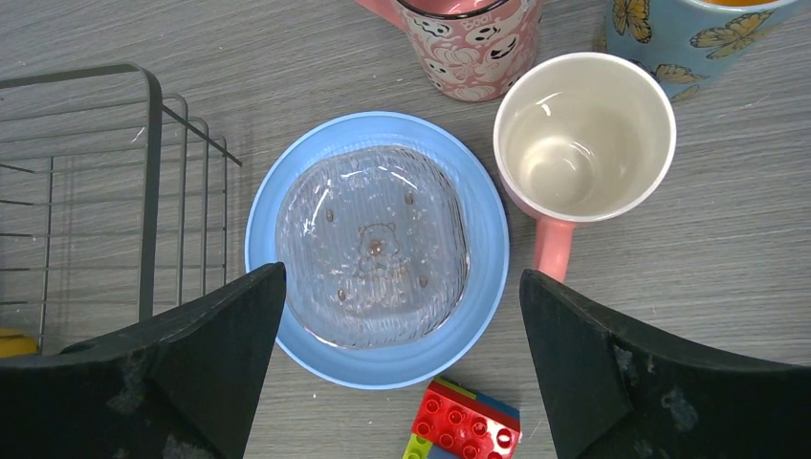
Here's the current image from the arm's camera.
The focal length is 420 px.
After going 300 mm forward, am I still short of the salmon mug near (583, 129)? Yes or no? no
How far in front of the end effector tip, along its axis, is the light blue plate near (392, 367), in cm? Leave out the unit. 2.8
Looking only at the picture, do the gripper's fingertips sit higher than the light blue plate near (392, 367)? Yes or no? yes
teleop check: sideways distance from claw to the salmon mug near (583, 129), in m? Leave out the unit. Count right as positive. 0.117
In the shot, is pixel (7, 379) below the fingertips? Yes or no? yes
